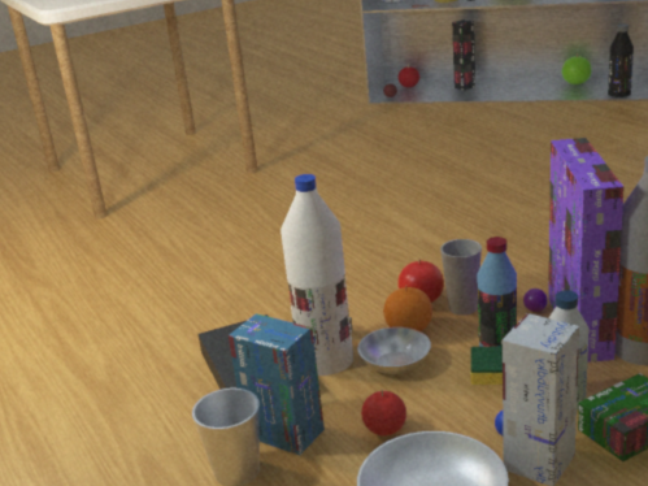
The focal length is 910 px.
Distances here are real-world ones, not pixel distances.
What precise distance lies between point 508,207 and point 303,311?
693 millimetres

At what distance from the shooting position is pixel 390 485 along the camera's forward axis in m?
1.156

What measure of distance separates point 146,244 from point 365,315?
569mm

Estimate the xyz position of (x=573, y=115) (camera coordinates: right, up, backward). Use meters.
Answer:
(0.646, 0.331, -2.359)

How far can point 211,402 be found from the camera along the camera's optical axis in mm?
1213

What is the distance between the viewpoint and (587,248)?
4.215 feet

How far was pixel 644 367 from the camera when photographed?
4.411ft

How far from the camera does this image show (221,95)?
111.07 inches

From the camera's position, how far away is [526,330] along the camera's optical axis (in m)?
1.099

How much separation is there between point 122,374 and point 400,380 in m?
0.447

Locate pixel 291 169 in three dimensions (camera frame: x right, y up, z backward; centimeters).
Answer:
(-7.8, 17.6, -220.4)

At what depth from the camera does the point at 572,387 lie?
112.0cm

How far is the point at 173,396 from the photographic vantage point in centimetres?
139.7
